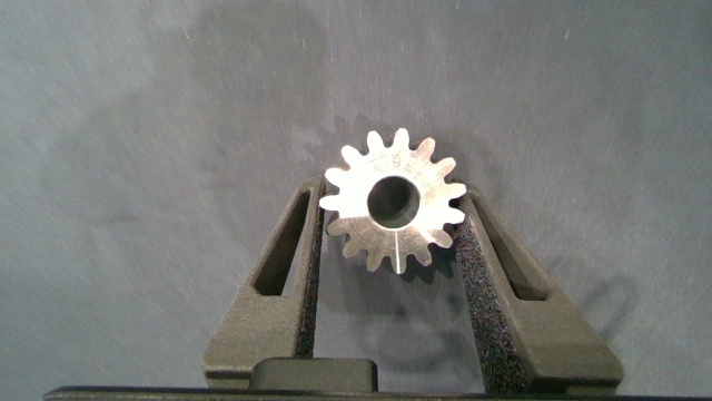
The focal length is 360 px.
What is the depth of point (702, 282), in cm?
14.2
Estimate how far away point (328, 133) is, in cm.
14.2
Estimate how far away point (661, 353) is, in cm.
14.5
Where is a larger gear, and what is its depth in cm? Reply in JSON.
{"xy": [406, 182], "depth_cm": 11.6}
